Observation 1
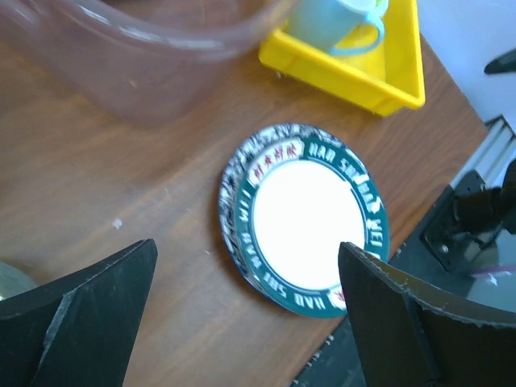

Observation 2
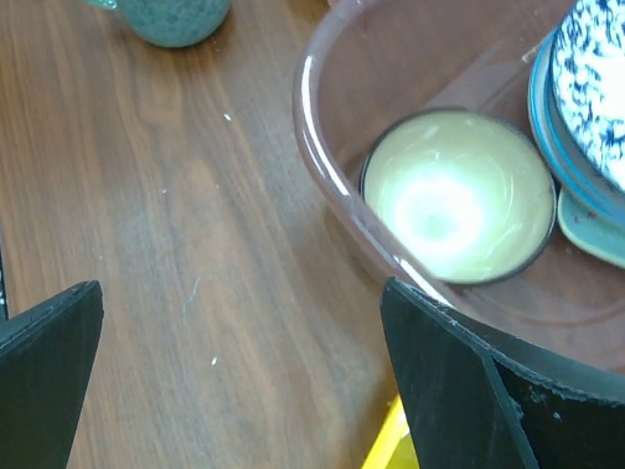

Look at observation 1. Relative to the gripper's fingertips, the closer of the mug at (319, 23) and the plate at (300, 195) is the plate.
